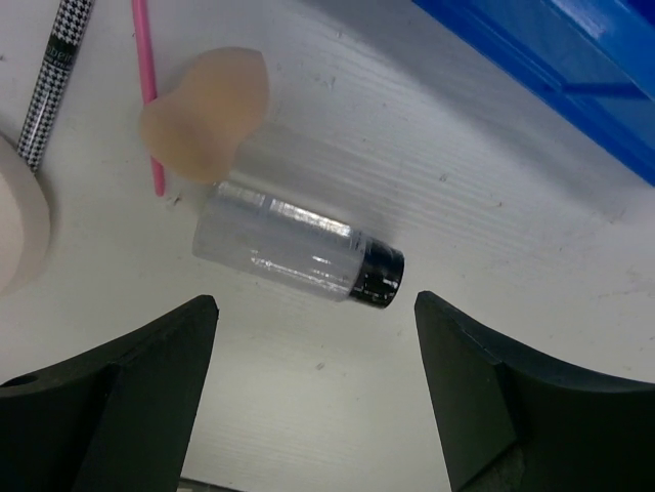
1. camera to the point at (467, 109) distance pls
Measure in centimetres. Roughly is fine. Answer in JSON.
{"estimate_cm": 18}
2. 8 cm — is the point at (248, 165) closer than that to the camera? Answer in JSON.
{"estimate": false}
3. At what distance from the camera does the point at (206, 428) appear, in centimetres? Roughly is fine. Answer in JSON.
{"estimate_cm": 25}
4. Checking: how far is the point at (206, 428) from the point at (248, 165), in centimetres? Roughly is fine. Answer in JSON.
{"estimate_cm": 17}
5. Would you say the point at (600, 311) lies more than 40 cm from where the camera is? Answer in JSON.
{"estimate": false}
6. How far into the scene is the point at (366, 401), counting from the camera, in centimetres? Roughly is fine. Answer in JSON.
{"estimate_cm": 24}
